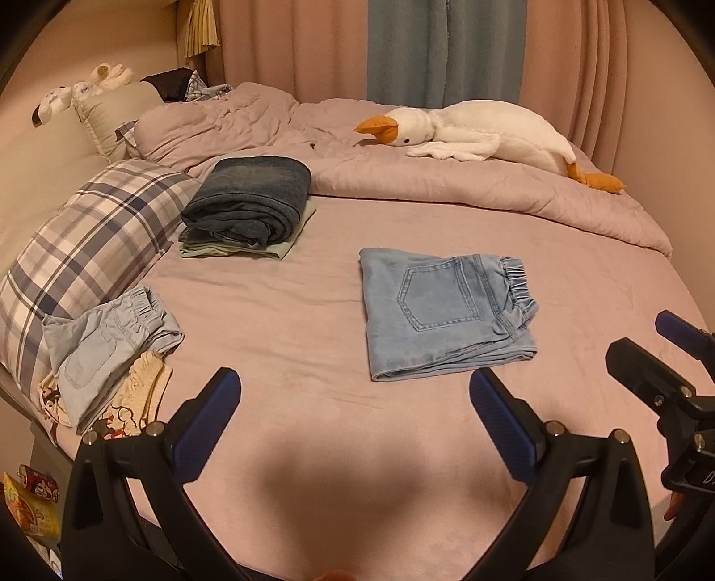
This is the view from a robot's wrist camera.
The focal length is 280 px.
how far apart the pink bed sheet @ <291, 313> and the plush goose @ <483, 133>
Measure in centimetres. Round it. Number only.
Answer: 67
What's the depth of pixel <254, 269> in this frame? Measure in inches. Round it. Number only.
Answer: 17
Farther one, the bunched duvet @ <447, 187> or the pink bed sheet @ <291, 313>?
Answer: bunched duvet
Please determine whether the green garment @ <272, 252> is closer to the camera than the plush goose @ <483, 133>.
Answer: yes
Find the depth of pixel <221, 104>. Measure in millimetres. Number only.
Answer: 708
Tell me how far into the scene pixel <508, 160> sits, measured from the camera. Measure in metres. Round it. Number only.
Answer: 0.62
